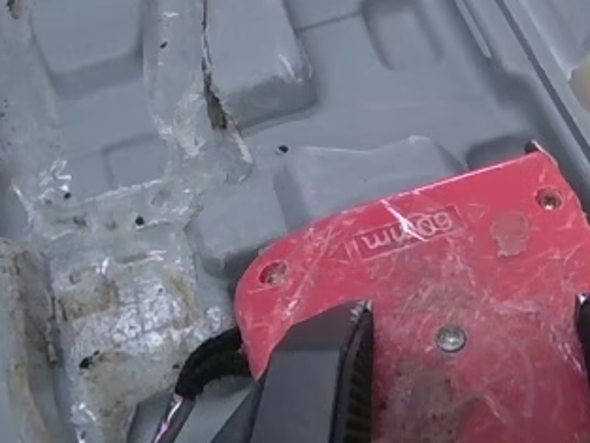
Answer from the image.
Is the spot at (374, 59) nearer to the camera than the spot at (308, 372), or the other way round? spot at (308, 372)
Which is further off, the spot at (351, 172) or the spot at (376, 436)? spot at (351, 172)
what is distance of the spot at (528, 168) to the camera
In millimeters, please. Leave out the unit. 122
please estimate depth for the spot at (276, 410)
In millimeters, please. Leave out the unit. 71
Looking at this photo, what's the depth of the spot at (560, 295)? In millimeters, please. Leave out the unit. 106
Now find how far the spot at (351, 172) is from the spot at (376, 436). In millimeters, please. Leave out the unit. 52
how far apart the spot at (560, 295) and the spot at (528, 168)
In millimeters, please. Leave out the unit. 26
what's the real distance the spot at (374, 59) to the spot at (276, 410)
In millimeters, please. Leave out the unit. 103
